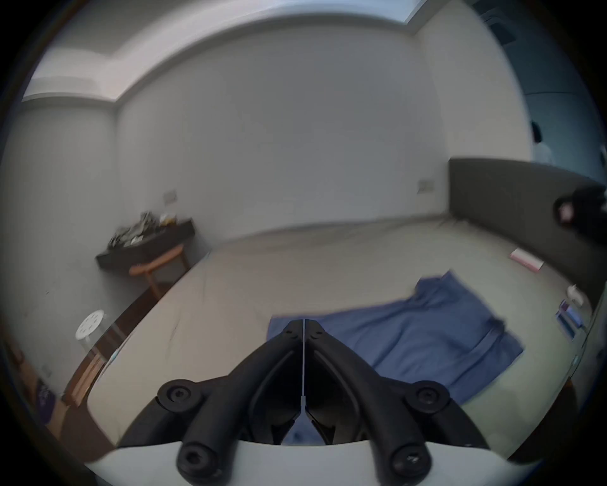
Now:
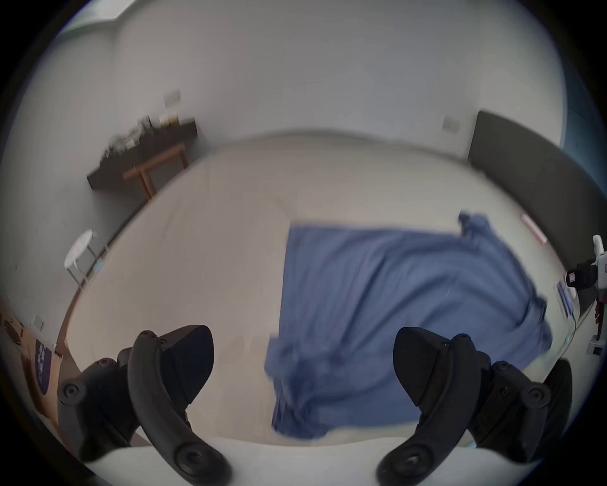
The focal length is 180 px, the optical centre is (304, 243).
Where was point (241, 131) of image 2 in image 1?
[234, 231]
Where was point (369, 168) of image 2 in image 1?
[345, 268]
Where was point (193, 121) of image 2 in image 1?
[189, 220]
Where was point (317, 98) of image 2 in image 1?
[297, 195]
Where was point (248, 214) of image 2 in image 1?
[235, 337]
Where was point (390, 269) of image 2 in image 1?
hidden
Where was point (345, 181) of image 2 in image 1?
[320, 292]
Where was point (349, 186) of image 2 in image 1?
[323, 298]
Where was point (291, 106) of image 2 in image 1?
[275, 205]
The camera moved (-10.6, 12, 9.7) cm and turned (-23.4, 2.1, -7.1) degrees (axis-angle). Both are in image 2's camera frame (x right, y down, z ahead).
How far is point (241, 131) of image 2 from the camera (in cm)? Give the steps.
Same point in image 1: (234, 231)
Lens distortion: too large to triangulate
Estimated depth: about 111.2 cm
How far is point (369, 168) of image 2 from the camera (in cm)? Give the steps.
Same point in image 1: (345, 268)
Lens distortion: too large to triangulate
Estimated depth: about 65.6 cm
